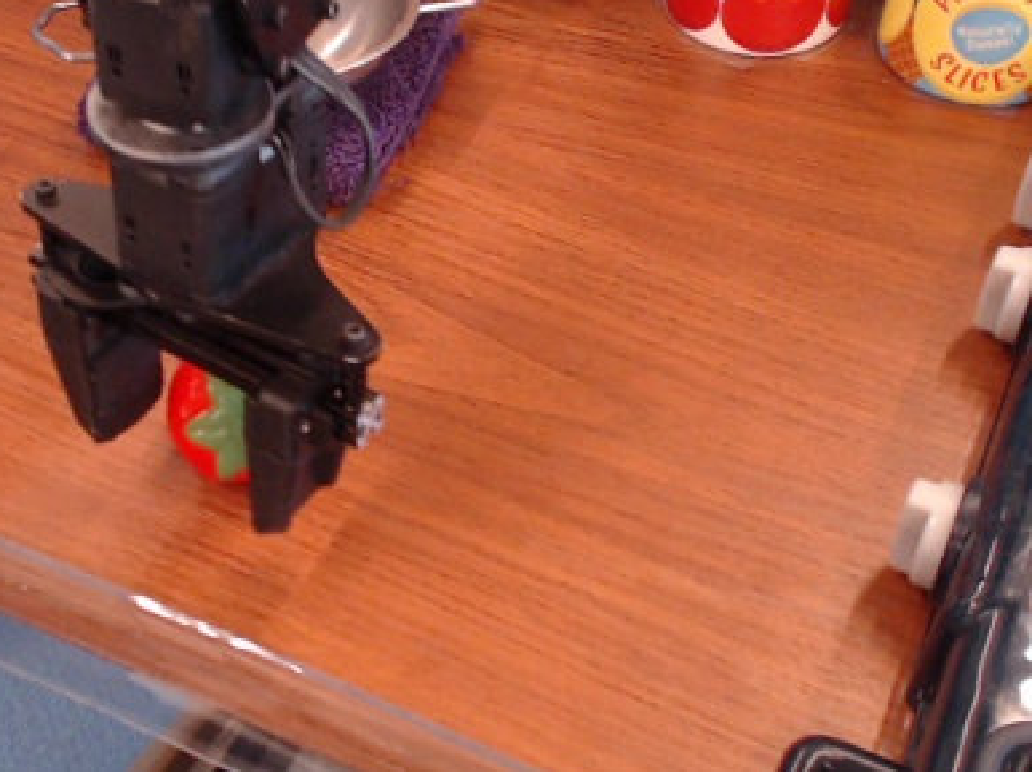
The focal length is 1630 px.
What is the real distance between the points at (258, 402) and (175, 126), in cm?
6.7
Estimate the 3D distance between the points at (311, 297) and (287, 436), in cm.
3.2
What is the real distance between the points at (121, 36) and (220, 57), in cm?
2.0
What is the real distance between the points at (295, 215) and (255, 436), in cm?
5.2
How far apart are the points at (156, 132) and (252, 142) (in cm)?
2.0
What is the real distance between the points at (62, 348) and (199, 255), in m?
0.07
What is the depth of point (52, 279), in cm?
39.1
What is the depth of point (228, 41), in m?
0.33
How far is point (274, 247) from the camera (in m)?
0.38
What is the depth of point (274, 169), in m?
0.36
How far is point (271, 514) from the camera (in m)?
0.39
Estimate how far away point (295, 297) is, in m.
0.36
